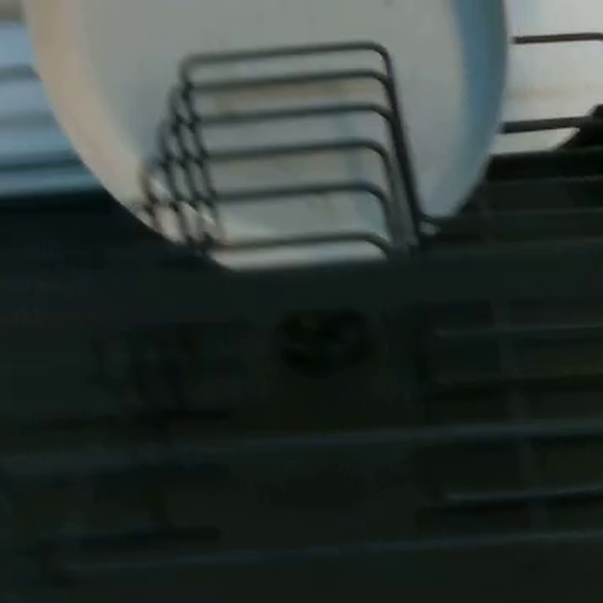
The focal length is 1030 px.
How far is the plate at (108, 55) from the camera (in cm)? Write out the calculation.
Actual size ≈ 18.0 cm
Edge pixels: (68, 133), (496, 133)
Size in pixels = 496 − 68 = 428 px
Depth = focal length × actual size ÷ size in pixels = 1030 × 18.0 ÷ 428 = 43.3 cm
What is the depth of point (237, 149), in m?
0.46
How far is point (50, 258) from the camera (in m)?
0.50
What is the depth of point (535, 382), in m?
0.40
